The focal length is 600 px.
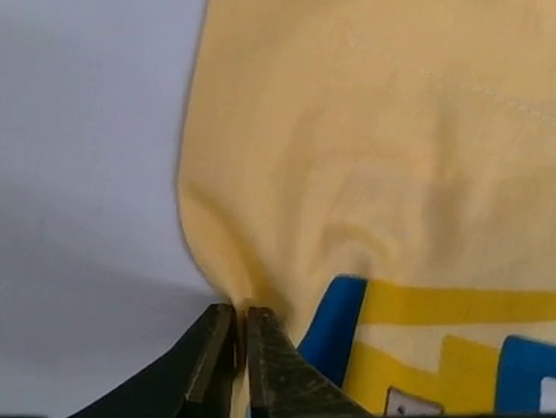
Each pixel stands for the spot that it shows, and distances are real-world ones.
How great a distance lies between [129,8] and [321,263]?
0.080 metres

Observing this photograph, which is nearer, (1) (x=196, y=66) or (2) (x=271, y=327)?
(2) (x=271, y=327)

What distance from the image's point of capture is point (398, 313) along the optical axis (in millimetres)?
164

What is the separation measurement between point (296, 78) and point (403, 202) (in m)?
0.043

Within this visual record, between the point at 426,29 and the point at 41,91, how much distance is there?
99mm

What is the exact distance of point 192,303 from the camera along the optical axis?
15.6 centimetres

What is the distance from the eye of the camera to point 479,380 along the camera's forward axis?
0.169 m

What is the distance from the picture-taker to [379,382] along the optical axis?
0.164 meters

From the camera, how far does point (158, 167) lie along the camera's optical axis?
0.494 ft

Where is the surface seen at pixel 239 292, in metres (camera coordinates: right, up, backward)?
(-0.010, -0.022, -0.157)

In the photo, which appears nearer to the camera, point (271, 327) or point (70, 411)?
point (271, 327)

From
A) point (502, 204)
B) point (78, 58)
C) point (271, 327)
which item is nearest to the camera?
point (271, 327)

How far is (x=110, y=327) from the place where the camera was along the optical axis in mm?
152

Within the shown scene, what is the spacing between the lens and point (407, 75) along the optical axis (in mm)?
160

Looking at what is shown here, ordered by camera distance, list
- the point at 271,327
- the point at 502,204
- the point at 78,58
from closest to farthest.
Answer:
the point at 271,327
the point at 78,58
the point at 502,204

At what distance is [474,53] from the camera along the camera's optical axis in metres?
0.163

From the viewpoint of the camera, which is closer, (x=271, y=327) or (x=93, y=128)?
(x=271, y=327)

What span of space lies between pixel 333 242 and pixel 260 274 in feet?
0.070

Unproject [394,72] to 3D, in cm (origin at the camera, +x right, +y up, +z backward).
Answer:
(3.0, 3.6, -15.9)

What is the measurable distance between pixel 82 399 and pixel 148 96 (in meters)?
0.081

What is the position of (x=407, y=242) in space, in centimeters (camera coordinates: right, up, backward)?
(3.5, -0.9, -16.3)

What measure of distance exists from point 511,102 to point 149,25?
0.098m

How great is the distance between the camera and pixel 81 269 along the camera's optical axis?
149 millimetres
